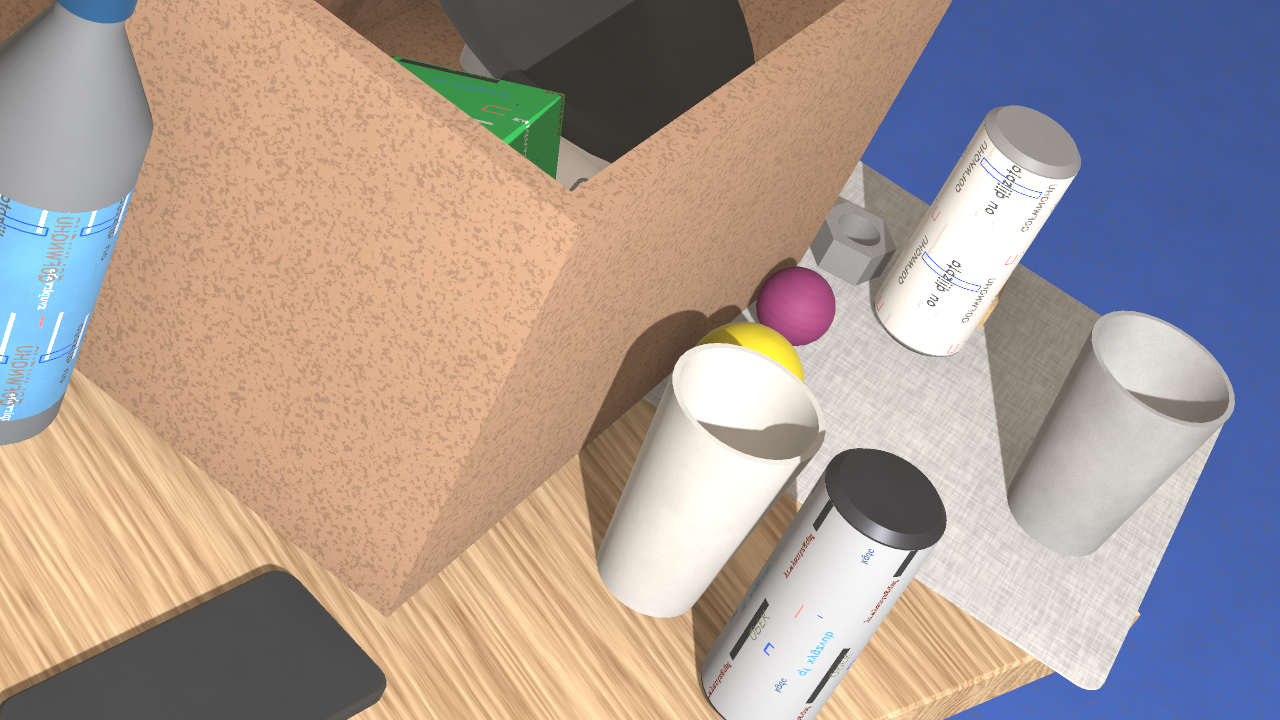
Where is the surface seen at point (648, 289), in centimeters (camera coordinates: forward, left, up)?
(101.9, -0.4, 2.9)

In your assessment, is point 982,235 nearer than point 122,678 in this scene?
No

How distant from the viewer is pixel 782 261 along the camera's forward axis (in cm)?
124.3

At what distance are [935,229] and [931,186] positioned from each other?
1.419 m

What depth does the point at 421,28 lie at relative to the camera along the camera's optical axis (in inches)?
51.21

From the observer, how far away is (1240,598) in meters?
2.328

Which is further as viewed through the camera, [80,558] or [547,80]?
[547,80]

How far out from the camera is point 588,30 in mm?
1117

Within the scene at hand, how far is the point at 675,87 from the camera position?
1.135 metres

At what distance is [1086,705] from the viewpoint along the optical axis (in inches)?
84.00

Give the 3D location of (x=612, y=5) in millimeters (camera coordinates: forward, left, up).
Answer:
(1139, 13, 165)

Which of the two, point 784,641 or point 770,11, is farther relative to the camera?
point 770,11

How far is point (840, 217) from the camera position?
1.297 metres

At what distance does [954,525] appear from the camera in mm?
1182

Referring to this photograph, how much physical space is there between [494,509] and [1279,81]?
231.1cm

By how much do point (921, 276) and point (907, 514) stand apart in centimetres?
30.3

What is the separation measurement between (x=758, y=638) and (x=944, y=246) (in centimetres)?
30.3

